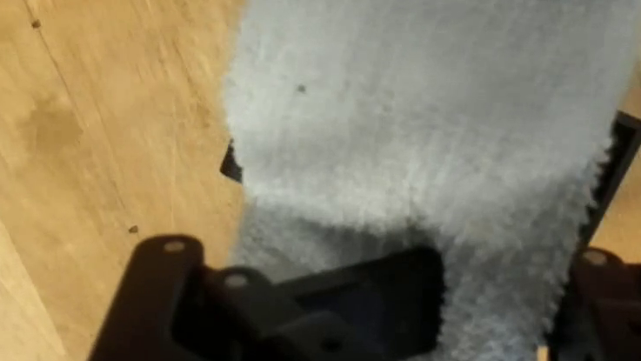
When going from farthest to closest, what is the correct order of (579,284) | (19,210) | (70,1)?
(19,210) > (70,1) > (579,284)

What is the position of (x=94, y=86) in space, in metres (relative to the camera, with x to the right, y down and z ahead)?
(-0.136, -0.057, 0.378)

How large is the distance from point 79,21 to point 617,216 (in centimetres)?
33.0

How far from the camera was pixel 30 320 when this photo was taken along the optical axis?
42.0cm

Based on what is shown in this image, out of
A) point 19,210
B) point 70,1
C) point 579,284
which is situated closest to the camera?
point 579,284

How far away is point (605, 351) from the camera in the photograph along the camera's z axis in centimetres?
9.2

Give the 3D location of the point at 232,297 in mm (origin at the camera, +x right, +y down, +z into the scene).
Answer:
(-15, 20, 109)

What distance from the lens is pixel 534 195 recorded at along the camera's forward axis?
0.417ft

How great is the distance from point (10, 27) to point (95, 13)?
5.5 centimetres

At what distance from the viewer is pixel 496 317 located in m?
0.129

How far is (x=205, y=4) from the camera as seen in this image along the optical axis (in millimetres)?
360

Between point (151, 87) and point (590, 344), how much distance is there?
0.321 meters

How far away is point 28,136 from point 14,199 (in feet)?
0.141

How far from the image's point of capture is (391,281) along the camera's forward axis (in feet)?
0.405

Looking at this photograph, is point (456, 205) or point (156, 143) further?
point (156, 143)

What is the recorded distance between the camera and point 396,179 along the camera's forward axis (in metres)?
0.138

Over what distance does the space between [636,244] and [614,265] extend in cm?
27.2

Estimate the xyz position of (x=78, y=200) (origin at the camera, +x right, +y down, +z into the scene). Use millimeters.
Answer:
(-151, 12, 397)

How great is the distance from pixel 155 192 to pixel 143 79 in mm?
69

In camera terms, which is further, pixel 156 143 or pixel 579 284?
pixel 156 143

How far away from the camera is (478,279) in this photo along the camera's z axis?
5.17 inches

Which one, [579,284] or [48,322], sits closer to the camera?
[579,284]

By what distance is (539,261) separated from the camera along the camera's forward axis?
0.406 ft
